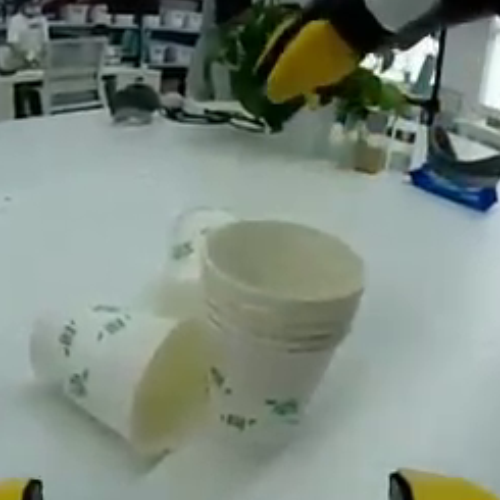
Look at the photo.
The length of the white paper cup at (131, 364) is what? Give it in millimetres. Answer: Taking its longest dimension, the white paper cup at (131, 364) measures about 89 mm.
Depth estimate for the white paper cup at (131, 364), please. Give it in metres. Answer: Relative to the camera, the white paper cup at (131, 364) sits at a depth of 0.19 m.
